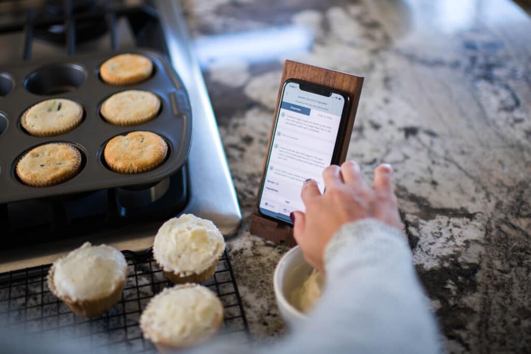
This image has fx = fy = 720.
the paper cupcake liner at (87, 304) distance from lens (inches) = 24.9
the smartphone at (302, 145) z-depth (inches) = 27.5
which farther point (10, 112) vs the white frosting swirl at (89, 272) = point (10, 112)
